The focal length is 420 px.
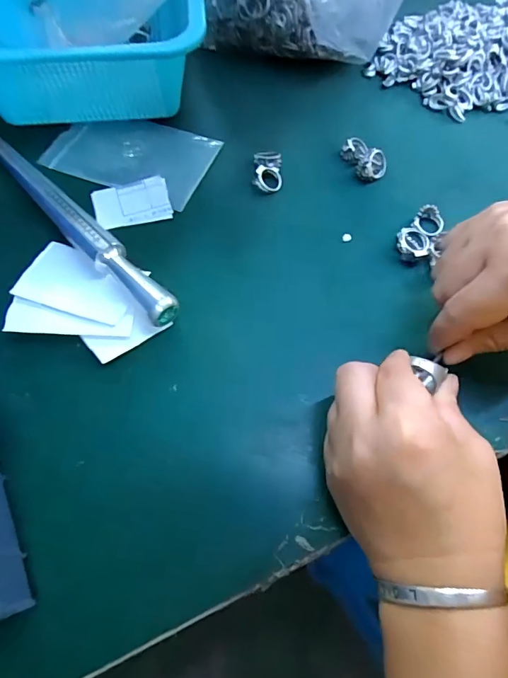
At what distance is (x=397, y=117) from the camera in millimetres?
369

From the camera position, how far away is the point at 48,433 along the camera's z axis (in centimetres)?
24.4

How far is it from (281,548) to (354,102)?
370mm

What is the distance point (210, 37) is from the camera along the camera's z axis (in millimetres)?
397

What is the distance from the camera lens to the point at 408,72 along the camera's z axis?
0.38 m

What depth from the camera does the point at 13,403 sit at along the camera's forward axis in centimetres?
24.6

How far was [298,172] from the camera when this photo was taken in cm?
33.2

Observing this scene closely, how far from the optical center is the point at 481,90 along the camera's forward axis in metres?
0.36

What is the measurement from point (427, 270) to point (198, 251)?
16.3 cm

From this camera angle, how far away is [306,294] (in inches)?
11.52

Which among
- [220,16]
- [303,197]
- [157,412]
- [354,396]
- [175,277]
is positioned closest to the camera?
[354,396]

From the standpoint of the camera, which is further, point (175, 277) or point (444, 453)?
point (175, 277)

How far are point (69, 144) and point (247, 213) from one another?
0.16 metres

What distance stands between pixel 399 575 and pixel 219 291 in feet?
0.64

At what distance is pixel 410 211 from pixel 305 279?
0.10 meters

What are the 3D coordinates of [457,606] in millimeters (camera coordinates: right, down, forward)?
(80, 106, 165)

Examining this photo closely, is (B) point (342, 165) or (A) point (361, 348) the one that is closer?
(A) point (361, 348)

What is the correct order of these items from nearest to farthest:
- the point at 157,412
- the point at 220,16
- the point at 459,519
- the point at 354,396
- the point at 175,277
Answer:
the point at 459,519, the point at 354,396, the point at 157,412, the point at 175,277, the point at 220,16

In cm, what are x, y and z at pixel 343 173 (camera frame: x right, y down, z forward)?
(7.2, -13.4, 33.8)

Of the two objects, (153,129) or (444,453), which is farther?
(153,129)

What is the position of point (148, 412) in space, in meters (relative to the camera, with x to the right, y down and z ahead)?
(-0.065, 0.046, 0.260)

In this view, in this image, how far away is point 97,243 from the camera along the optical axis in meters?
0.27

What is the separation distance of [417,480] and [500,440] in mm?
104
